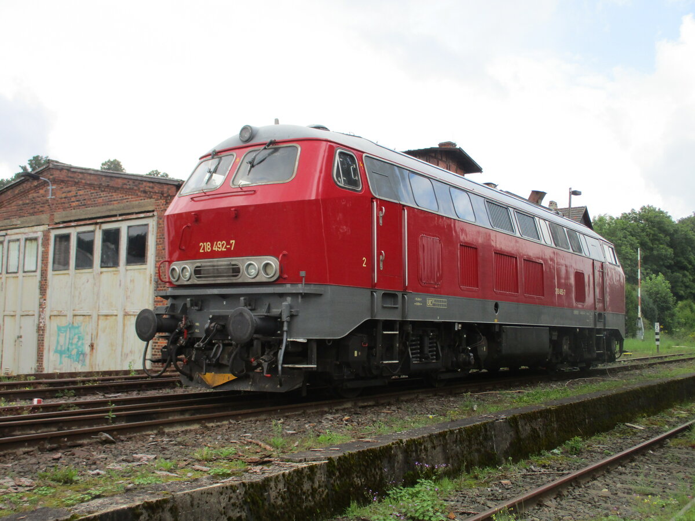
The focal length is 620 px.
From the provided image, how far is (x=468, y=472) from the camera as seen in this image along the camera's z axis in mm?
5641

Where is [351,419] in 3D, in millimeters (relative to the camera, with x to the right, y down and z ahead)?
(44, 1879, 7258)

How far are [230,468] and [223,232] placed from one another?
152 inches

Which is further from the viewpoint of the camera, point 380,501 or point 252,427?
point 252,427

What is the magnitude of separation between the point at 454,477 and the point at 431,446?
411mm

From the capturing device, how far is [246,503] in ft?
12.4

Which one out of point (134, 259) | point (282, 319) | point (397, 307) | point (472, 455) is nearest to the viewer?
point (472, 455)

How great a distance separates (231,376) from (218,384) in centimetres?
23

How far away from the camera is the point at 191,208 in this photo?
27.0ft

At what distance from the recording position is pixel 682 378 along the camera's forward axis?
11398 mm

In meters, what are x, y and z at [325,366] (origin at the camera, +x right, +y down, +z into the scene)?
(-0.28, 1.35, 7.81)

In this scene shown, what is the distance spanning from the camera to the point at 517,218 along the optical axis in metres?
12.4

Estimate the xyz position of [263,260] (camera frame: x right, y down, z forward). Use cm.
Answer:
(-100, 0, 734)

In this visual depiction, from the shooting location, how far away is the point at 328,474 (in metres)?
4.37

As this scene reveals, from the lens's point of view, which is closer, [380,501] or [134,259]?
[380,501]

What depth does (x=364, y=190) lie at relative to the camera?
314 inches

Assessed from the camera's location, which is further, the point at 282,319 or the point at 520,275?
the point at 520,275

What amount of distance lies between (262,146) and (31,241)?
41.8ft

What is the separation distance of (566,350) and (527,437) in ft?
27.6

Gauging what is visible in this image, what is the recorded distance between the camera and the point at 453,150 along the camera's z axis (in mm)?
30094

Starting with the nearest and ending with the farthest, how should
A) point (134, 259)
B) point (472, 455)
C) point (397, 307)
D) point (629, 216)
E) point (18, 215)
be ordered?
point (472, 455)
point (397, 307)
point (134, 259)
point (18, 215)
point (629, 216)

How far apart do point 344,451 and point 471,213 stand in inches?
265

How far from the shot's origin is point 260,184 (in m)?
7.81
